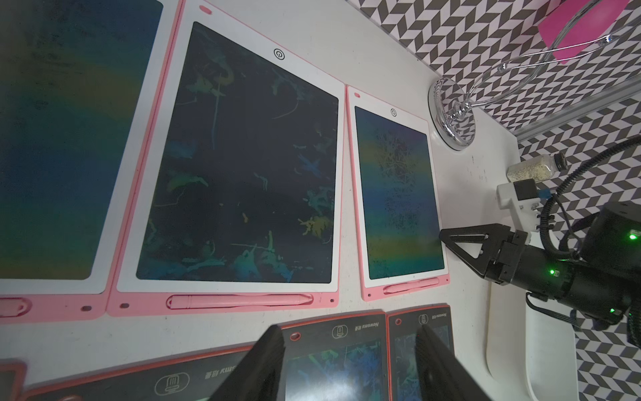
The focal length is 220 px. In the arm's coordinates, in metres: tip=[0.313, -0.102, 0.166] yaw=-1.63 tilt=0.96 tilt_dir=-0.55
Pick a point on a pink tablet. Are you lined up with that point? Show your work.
Pink tablet: pixel (401, 249)
Going straight down, the gripper lands at: (248, 316)
Error right in the image ≈ 0.210 m
Error up in the image ≈ 0.080 m
Image right, in the arm's axes = (cos(yaw), sin(yaw)) = (cos(-1.63), sin(-1.63)) = (-0.059, -0.998)
Image up, in the arm's axes = (-sin(yaw), cos(yaw)) = (0.998, -0.059)
Move = error right × image right + error up × image up = 0.210 × (-0.059, -0.998) + 0.080 × (0.998, -0.059) = (0.067, -0.214) m
Target = tip + move = (0.313, -0.102) + (0.067, -0.214) = (0.380, -0.316) m
Distance to move = √(0.067² + (-0.214)²) = 0.224 m
Lined up (within 0.02 m)? 0.224 ≥ 0.02, so no
